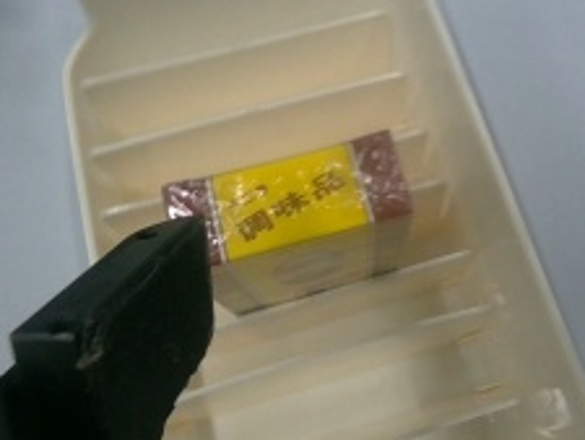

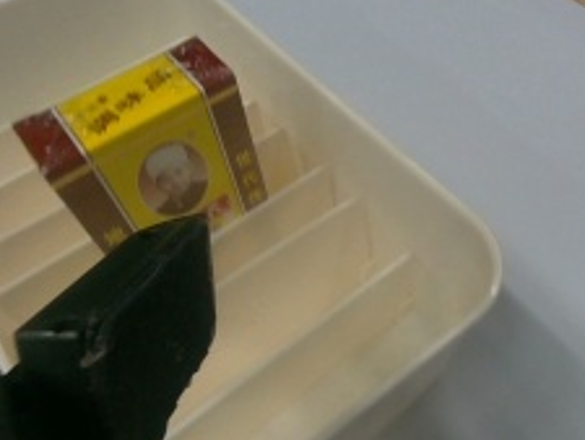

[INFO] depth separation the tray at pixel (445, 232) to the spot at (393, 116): 0.141 meters
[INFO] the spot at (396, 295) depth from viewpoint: 0.223 meters
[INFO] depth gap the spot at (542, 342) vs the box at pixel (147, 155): 0.069 meters
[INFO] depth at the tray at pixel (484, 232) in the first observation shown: 0.186 meters
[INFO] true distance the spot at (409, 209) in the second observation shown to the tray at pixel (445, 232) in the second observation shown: 0.018 meters
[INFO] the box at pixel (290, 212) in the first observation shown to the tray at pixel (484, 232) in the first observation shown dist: 0.082 meters
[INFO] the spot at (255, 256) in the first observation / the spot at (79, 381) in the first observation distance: 0.073 meters
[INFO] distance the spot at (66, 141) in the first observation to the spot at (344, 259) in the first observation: 0.187 meters
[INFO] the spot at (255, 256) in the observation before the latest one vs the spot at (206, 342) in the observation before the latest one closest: the spot at (206, 342) in the observation before the latest one
